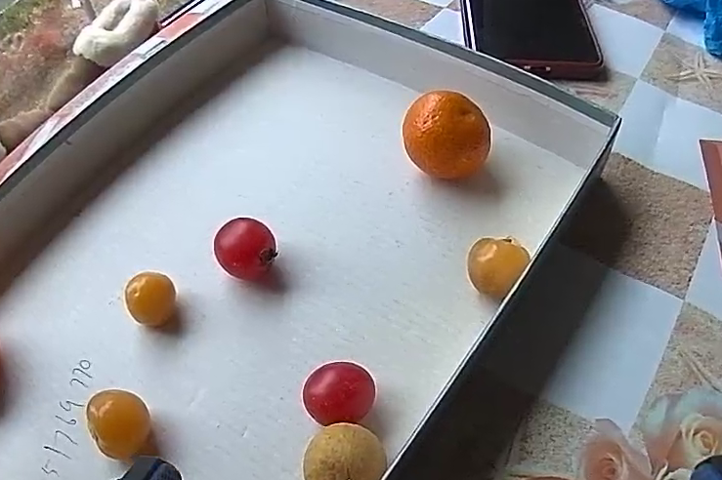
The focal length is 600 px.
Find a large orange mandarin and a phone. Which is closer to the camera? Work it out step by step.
Large orange mandarin: pixel (445, 129), depth ≈ 23.5 cm
Phone: pixel (522, 10), depth ≈ 32.7 cm
Comparison: 23.5 < 32.7
Closer: large orange mandarin
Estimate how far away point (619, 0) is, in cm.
35.6
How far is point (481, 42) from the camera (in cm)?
30.8
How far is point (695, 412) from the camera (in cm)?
20.6
